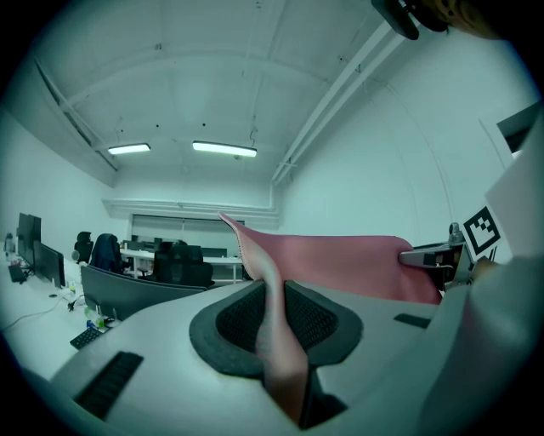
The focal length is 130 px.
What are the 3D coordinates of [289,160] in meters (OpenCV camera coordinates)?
(0.375, -1.240, 2.664)

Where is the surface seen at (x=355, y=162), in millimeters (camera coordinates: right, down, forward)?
(1033, -679, 1355)

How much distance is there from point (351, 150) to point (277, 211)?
8.577ft

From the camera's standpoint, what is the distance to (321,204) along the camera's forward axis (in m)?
2.015

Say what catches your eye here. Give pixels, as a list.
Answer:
- pink sheet (280, 341)

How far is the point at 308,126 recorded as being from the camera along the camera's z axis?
1.594 m

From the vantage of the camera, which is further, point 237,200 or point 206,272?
point 237,200

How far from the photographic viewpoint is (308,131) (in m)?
1.978

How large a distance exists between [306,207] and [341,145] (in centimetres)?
127.3

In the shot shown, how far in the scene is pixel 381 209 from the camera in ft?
3.428

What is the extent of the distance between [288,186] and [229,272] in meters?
2.760

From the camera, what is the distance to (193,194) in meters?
3.109

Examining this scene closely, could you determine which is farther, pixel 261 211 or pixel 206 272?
pixel 261 211

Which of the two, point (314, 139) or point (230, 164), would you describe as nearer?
point (314, 139)

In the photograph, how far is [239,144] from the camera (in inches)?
103.88

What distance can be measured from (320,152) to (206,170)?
2.988 metres

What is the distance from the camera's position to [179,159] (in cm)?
283.7

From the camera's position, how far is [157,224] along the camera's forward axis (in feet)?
9.561
